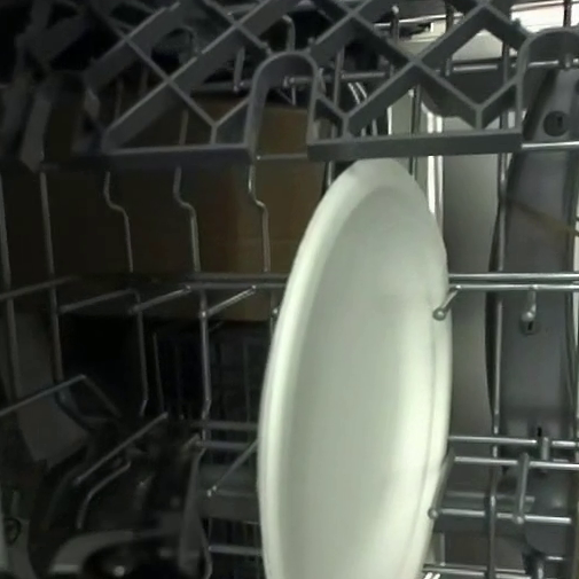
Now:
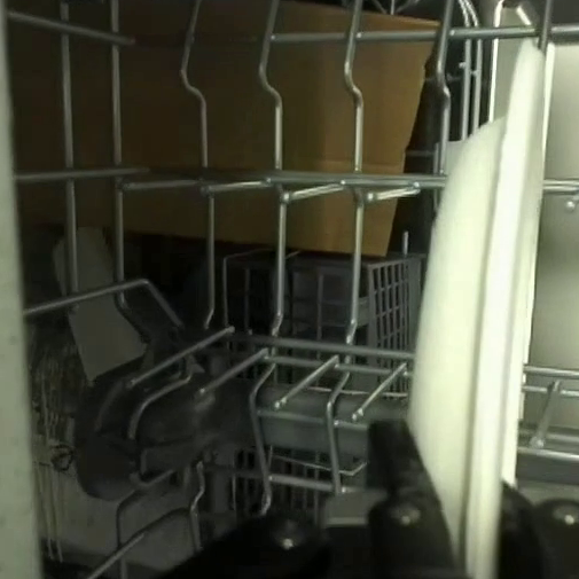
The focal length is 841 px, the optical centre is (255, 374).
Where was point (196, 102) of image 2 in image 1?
[119, 216]
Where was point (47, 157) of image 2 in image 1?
out of view
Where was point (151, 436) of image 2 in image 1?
[99, 523]
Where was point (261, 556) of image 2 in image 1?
on the gripper
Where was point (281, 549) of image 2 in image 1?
on the gripper
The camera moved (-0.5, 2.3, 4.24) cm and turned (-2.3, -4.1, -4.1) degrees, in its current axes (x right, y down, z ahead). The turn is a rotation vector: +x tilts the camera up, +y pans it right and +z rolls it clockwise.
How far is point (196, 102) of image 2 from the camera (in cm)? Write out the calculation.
Match in image 1: (119, 216)
Lens distortion: small
Without the rotation = (119, 216) rotated by (2.3, 4.1, 4.1) degrees = (192, 175)
Disparity in y = 175 - 102 = 73 px
Pixels from centre = 175 - 374 = -199 px
Depth = (focal length * move down - pixels from centre * move ahead) / disparity = (841 * 2.3 - (-199) * 4.24) / 73 = (1934.3 - (-843.76)) / 73 = 2778.06 / 73 = 38.1 cm
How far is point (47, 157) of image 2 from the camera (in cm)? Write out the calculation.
Match in image 1: out of view, so can't triangulate
Depth: about 35.3 cm
